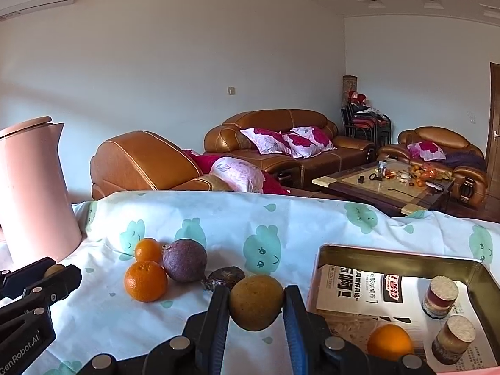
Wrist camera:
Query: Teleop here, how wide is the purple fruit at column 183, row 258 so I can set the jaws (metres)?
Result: 0.047 metres, roughly.
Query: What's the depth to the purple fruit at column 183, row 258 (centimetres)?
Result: Estimated at 25.5 centimetres.
